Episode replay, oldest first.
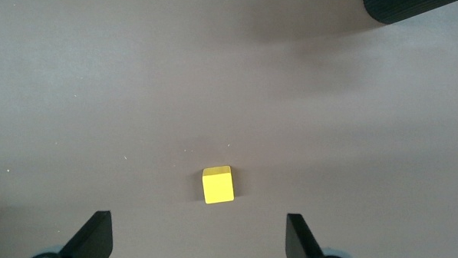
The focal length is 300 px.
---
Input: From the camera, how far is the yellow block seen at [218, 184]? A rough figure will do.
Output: About 50 centimeters from the camera.
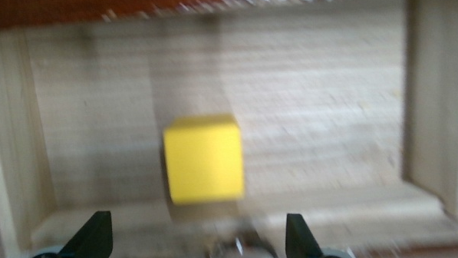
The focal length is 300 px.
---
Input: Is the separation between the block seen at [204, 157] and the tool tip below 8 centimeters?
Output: Yes
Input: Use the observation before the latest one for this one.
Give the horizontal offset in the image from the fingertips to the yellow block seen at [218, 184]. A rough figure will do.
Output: About 1 centimeter right.
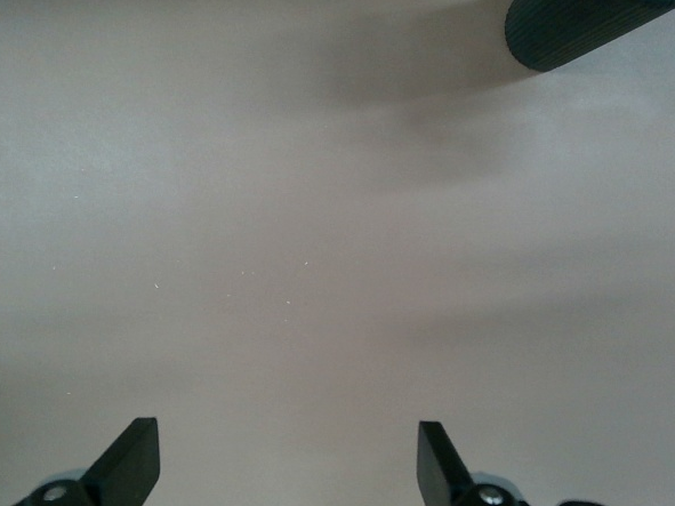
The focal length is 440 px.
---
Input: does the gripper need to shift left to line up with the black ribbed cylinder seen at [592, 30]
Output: No
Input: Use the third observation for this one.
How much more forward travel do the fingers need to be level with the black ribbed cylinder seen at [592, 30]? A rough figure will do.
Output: Around 25 centimeters forward.
